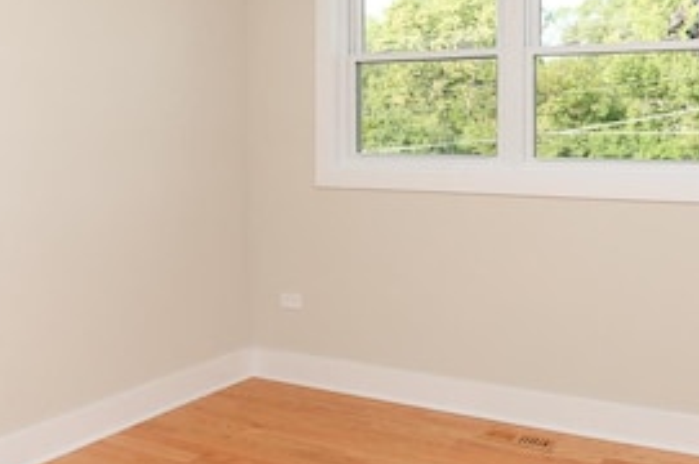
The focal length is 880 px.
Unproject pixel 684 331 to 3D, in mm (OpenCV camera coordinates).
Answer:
(1350, 390, 3593)

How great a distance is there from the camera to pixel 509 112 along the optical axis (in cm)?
395

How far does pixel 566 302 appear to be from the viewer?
12.6 feet

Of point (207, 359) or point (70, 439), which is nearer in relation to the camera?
point (70, 439)

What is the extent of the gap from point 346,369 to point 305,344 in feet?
0.87

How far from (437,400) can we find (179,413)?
1182 millimetres

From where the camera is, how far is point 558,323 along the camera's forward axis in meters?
3.86

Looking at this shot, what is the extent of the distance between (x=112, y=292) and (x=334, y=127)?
133 centimetres

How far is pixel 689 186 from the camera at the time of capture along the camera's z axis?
138 inches

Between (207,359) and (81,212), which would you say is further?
(207,359)

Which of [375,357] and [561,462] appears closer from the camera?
[561,462]

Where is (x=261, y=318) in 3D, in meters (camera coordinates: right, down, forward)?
(-0.46, 0.44, 4.67)

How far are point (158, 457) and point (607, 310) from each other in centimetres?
193

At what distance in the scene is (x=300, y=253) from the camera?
4500mm

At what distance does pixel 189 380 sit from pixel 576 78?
2286mm

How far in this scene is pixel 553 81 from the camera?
12.7 ft

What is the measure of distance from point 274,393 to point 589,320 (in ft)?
5.15

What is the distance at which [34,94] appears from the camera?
11.2ft

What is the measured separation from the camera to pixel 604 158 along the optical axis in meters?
3.80

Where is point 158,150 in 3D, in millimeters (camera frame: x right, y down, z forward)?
(-879, -380, 4030)

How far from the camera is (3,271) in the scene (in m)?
3.35
